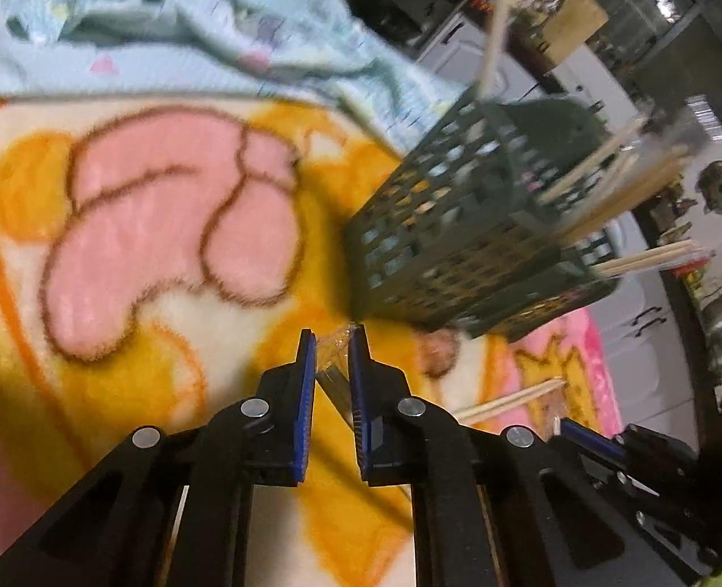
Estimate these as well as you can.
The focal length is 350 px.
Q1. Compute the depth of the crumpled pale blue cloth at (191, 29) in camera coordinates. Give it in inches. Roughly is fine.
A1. 7 inches

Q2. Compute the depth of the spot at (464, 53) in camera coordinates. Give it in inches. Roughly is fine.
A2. 44 inches

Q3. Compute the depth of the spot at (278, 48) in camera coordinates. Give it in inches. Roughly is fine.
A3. 9 inches

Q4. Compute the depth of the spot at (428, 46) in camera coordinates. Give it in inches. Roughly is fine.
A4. 45 inches

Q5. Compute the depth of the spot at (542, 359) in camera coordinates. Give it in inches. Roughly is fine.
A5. 12 inches

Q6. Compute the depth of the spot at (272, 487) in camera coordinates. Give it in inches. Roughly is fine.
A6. 5 inches

